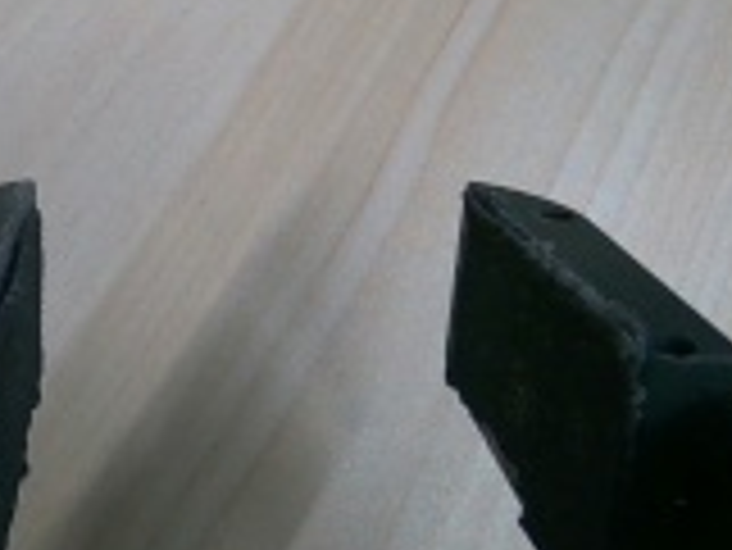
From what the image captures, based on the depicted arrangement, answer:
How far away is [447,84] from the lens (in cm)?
15.3

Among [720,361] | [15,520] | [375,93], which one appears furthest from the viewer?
[375,93]

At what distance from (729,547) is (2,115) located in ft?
0.325

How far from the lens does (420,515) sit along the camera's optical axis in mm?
132

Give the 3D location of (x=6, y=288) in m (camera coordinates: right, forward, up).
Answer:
(-0.029, 0.077, -0.001)

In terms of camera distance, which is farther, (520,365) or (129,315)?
(129,315)

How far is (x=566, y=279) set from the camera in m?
0.084

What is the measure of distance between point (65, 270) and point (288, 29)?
5.1 cm

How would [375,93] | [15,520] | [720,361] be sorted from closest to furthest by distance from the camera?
[720,361] < [15,520] < [375,93]

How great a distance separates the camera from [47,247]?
0.410ft

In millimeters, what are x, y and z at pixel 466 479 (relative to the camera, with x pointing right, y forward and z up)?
(12, 135, -26)

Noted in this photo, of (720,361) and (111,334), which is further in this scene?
(111,334)

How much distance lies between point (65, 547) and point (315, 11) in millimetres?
85

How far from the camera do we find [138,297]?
12.7cm

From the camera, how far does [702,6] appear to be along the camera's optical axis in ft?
0.571

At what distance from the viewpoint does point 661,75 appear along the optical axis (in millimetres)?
167

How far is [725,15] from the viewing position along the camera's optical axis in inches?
6.89

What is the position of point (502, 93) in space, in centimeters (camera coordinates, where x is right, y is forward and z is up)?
(2.0, 15.6, 2.8)

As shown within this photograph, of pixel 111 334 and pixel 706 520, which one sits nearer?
pixel 706 520

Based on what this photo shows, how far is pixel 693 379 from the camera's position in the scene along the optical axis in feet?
0.246

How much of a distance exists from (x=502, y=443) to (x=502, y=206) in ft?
0.070
